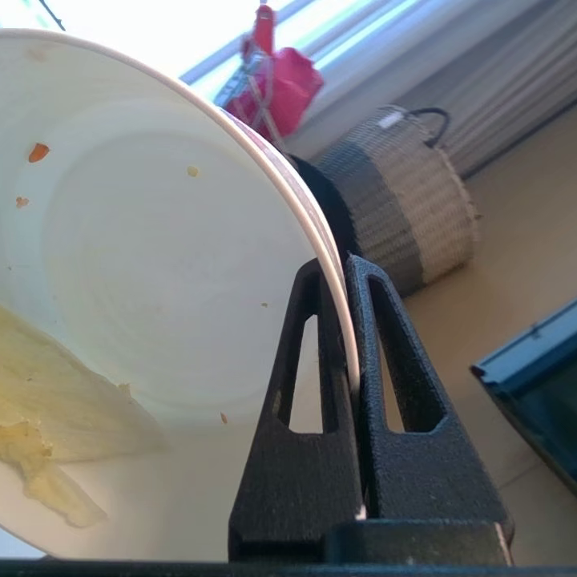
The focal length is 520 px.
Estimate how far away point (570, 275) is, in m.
1.020
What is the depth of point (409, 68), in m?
1.381
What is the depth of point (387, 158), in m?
1.104
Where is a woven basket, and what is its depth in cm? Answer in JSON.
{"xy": [385, 165], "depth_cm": 109.9}
